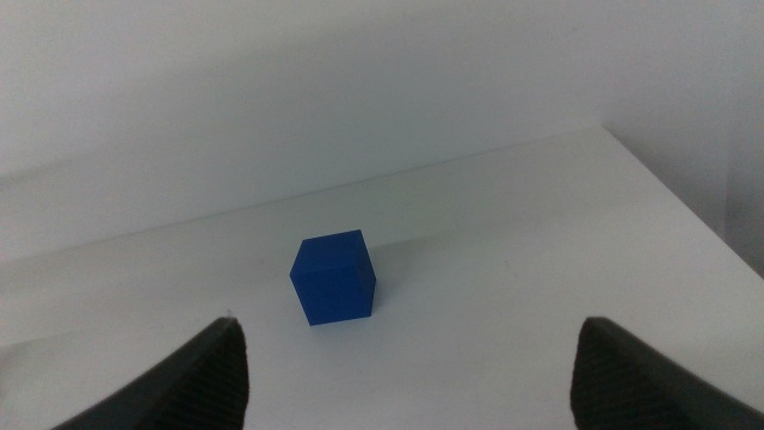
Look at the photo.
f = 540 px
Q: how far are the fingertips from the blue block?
Around 284 mm.

